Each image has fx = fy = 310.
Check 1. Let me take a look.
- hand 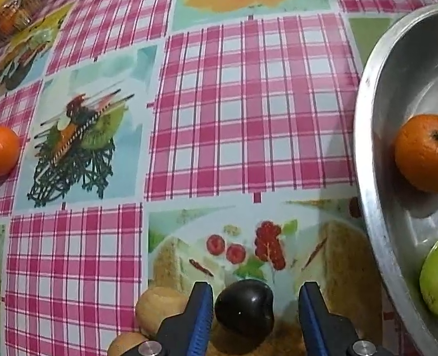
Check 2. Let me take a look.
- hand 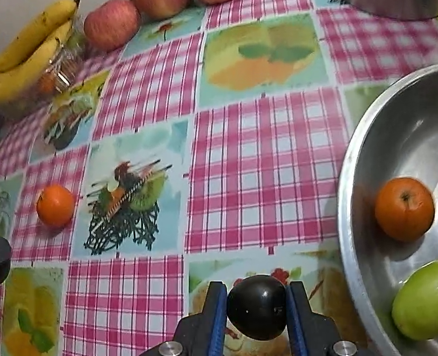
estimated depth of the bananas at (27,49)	15.1 inches.
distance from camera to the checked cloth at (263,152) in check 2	8.8 inches.
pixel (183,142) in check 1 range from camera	6.8 inches.
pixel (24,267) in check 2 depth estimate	10.9 inches.
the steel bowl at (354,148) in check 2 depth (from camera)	6.5 inches.
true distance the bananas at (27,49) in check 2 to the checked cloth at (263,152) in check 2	16.3 inches.
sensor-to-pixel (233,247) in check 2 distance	7.9 inches.
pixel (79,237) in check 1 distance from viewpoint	6.7 inches.
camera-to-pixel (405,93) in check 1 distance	5.3 inches.
